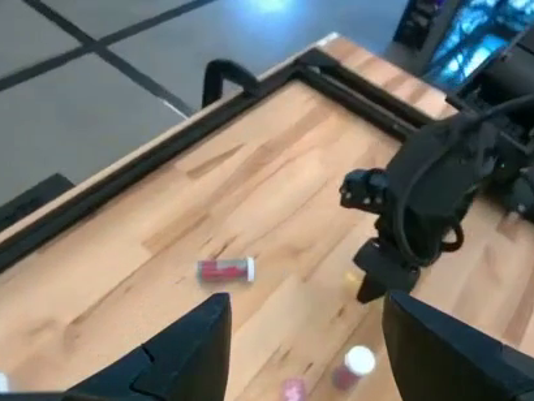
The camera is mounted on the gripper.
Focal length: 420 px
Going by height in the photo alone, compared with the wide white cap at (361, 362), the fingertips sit higher.
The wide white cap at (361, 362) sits 30.5 cm from the gripper's fingertips.
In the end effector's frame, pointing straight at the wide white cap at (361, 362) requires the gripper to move down.
